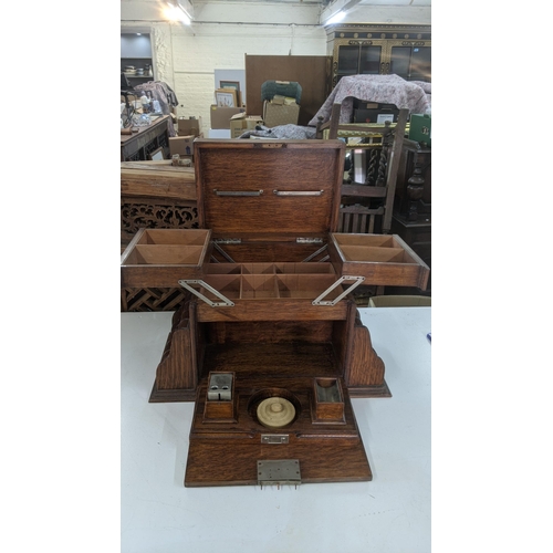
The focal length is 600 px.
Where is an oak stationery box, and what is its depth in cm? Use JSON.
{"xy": [268, 315], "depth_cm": 97.4}
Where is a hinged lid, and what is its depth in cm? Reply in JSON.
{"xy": [269, 186], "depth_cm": 112.9}
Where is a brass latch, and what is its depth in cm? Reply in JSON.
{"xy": [279, 472], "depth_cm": 87.3}
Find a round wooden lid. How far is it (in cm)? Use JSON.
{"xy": [275, 411], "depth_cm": 95.5}
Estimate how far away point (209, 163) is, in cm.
110.8
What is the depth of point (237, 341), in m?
1.13
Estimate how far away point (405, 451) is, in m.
0.93
